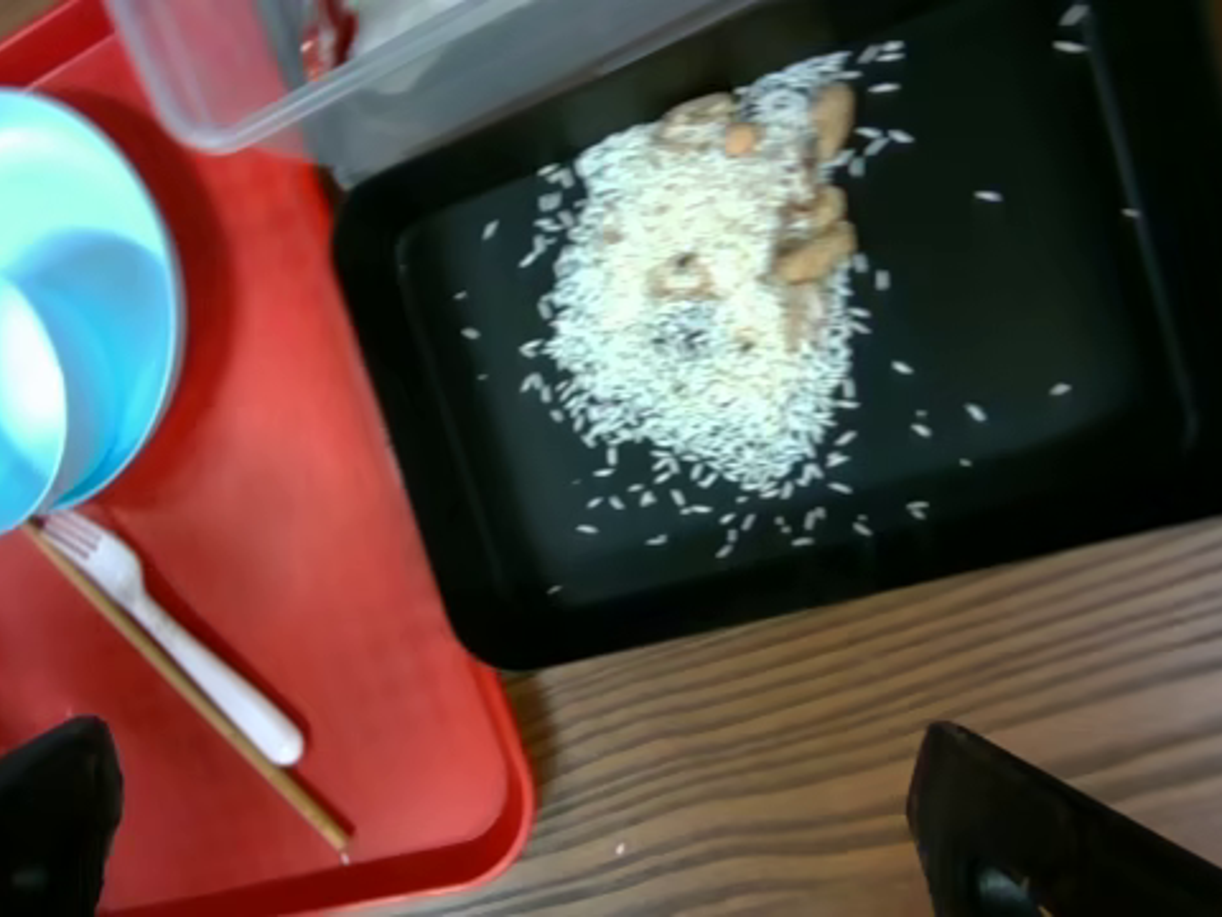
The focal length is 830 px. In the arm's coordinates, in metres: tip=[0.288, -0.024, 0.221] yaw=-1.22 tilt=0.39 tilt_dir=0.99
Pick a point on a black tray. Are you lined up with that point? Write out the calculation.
Black tray: at (1057, 291)
Where the gripper would land: (660, 479)
Offset right in the image ≈ 0.129 m
Offset up in the image ≈ 0.069 m
Image right, in the arm's axes = (cos(yaw), sin(yaw)) = (cos(-1.22), sin(-1.22)) = (0.344, -0.939)
Image up, in the arm's axes = (-sin(yaw), cos(yaw)) = (0.939, 0.344)
Move = offset right × image right + offset up × image up = 0.129 × (0.344, -0.939) + 0.069 × (0.939, 0.344) = (0.109, -0.097) m
Goal = tip + move = (0.288, -0.024) + (0.109, -0.097) = (0.397, -0.121) m
Length of the move = √(0.109² + (-0.097)²) = 0.146 m
Lined up (within 0.02 m)? 0.146 ≥ 0.02, so no
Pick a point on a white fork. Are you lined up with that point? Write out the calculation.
White fork: at (110, 564)
Where the gripper would land: (660, 479)
Offset right in the image ≈ -0.252 m
Offset up in the image ≈ -0.051 m
Image right, in the arm's axes = (cos(yaw), sin(yaw)) = (cos(-1.22), sin(-1.22)) = (0.344, -0.939)
Image up, in the arm's axes = (-sin(yaw), cos(yaw)) = (0.939, 0.344)
Move = offset right × image right + offset up × image up = -0.252 × (0.344, -0.939) + (-0.051) × (0.939, 0.344) = (-0.135, 0.219) m
Goal = tip + move = (0.288, -0.024) + (-0.135, 0.219) = (0.153, 0.195) m
Length of the move = √((-0.135)² + 0.219²) = 0.257 m
Lined up (within 0.02 m)? 0.257 ≥ 0.02, so no
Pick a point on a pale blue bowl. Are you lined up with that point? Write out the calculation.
Pale blue bowl: at (3, 189)
Where the gripper would land: (660, 479)
Offset right in the image ≈ -0.295 m
Offset up in the image ≈ 0.121 m
Image right, in the arm's axes = (cos(yaw), sin(yaw)) = (cos(-1.22), sin(-1.22)) = (0.344, -0.939)
Image up, in the arm's axes = (-sin(yaw), cos(yaw)) = (0.939, 0.344)
Move = offset right × image right + offset up × image up = -0.295 × (0.344, -0.939) + 0.121 × (0.939, 0.344) = (0.012, 0.319) m
Goal = tip + move = (0.288, -0.024) + (0.012, 0.319) = (0.300, 0.295) m
Length of the move = √(0.012² + 0.319²) = 0.319 m
Lined up (within 0.02 m)? 0.319 ≥ 0.02, so no
